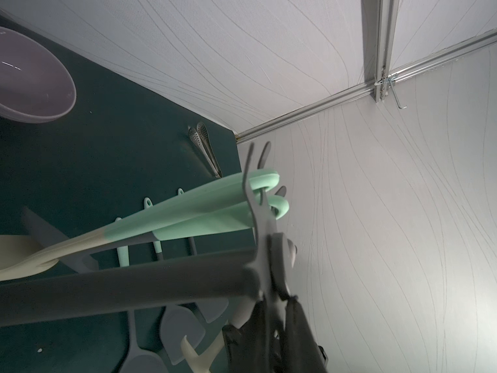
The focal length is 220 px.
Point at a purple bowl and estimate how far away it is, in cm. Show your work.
Position in the image: (21, 85)
Edges: (22, 34), (22, 121)
Span in pixels = 121 - 34 = 87 px
Physical span ~ 11.8 cm
Distance from the camera = focal length * physical span / span in pixels = 220 * 11.8 / 87 = 29.8 cm
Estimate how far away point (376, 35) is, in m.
0.496
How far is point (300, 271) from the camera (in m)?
0.843
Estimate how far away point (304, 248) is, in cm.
84.2
